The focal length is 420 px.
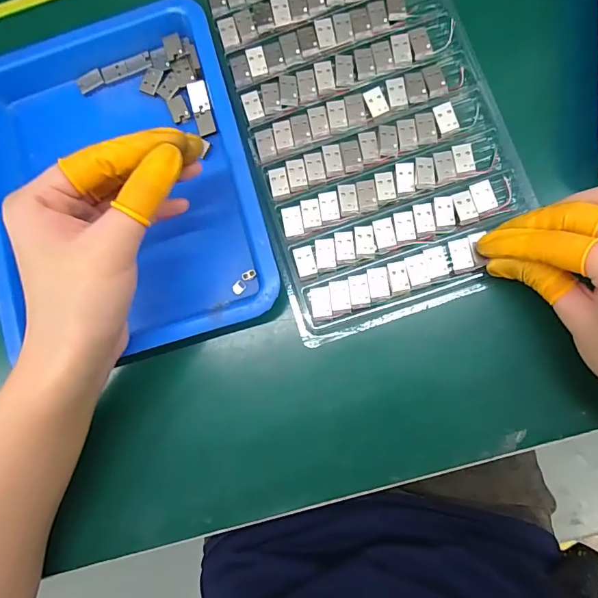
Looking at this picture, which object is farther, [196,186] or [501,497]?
[501,497]

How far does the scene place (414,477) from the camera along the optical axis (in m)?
0.250

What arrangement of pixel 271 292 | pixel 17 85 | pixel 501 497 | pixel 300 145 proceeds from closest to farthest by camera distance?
pixel 271 292 < pixel 300 145 < pixel 17 85 < pixel 501 497

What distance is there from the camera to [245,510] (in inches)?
10.18

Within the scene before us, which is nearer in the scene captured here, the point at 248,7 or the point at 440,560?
the point at 248,7

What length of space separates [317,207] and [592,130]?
16.7 centimetres

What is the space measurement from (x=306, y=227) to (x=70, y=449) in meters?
0.183

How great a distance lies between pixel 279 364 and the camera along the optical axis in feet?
0.882

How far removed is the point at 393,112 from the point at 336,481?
0.235 metres

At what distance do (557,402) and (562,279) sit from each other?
3.14 inches

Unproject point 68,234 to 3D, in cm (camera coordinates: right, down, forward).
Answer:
(-10.6, -3.0, 19.7)

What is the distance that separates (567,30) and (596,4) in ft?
0.060

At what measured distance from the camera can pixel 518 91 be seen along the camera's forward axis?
0.264 meters

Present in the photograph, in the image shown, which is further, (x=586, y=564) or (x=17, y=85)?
(x=586, y=564)

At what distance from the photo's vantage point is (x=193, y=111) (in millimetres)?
285

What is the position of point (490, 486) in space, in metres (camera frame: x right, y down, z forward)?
(0.187, 0.183, 0.406)

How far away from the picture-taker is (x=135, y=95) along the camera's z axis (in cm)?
29.5

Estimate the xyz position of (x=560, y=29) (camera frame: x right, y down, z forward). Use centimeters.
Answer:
(16.2, -16.7, 25.5)

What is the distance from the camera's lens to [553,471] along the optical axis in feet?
3.031

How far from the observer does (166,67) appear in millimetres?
291

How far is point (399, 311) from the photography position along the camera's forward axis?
26.2 centimetres

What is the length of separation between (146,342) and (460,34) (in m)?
0.278

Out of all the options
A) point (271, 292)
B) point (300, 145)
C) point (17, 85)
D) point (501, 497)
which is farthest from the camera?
point (501, 497)
